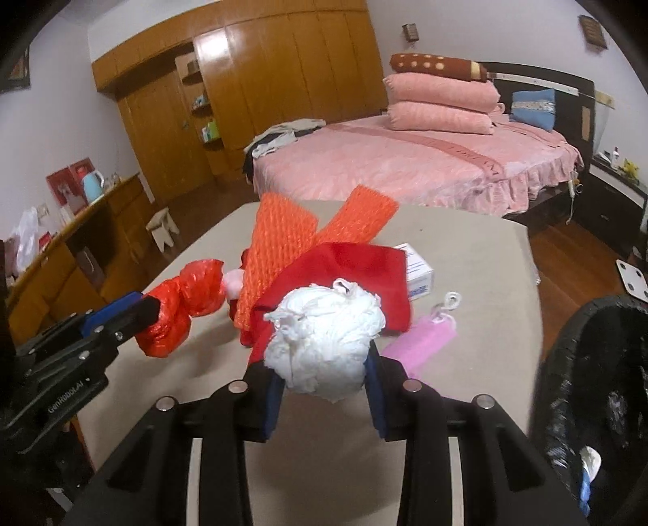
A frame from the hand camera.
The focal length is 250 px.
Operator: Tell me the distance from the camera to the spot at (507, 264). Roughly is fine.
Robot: 25 cm
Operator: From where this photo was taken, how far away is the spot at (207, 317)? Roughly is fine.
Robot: 29 cm
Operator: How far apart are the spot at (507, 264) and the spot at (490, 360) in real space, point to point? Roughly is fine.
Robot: 14 cm
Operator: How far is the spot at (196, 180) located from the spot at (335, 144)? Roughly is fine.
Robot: 285 cm
